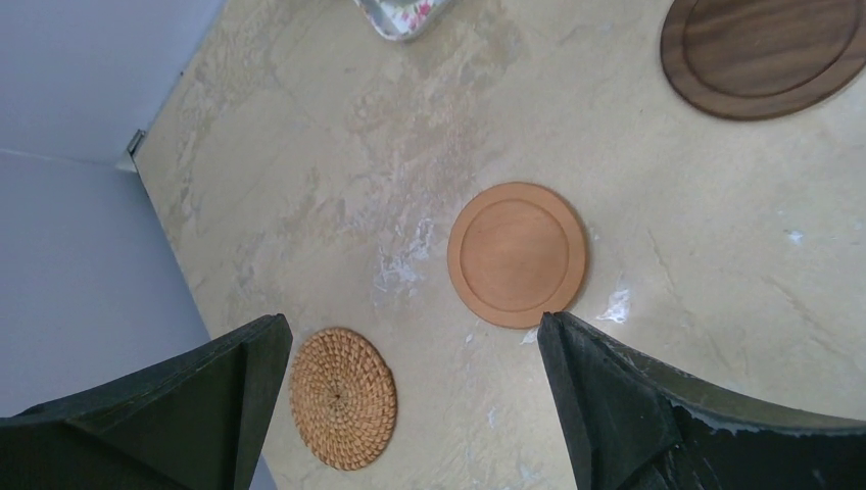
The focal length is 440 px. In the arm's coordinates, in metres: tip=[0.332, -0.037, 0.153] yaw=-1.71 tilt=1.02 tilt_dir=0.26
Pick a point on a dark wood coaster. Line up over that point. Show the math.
Dark wood coaster: pixel (759, 55)
Where the gripper would land: (543, 306)
Offset right in the picture ≈ 0.111 m
Offset up in the picture ≈ 0.126 m
Picture right, in the arm's axes = (cos(yaw), sin(yaw)) = (cos(-1.71), sin(-1.71)) = (-0.139, -0.990)
Picture up, in the arm's axes = (-sin(yaw), cos(yaw)) = (0.990, -0.139)
Move = offset right × picture right + offset up × picture up = 0.111 × (-0.139, -0.990) + 0.126 × (0.990, -0.139) = (0.109, -0.127) m
Goal = tip + move = (0.332, -0.037) + (0.109, -0.127) = (0.441, -0.164) m
Length of the move = √(0.109² + (-0.127)²) = 0.167 m
Already lined up (within 0.02 m)? 0.167 ≥ 0.02, so no
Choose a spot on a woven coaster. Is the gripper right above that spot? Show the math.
Woven coaster: pixel (341, 382)
Where the gripper would land: (543, 306)
Offset right in the picture ≈ -0.160 m
Offset up in the picture ≈ -0.063 m
Picture right, in the arm's axes = (cos(yaw), sin(yaw)) = (cos(-1.71), sin(-1.71)) = (-0.139, -0.990)
Picture up, in the arm's axes = (-sin(yaw), cos(yaw)) = (0.990, -0.139)
Move = offset right × picture right + offset up × picture up = -0.160 × (-0.139, -0.990) + (-0.063) × (0.990, -0.139) = (-0.040, 0.167) m
Goal = tip + move = (0.332, -0.037) + (-0.040, 0.167) = (0.292, 0.130) m
Length of the move = √((-0.040)² + 0.167²) = 0.172 m
Lined up (within 0.02 m)? 0.172 ≥ 0.02, so no
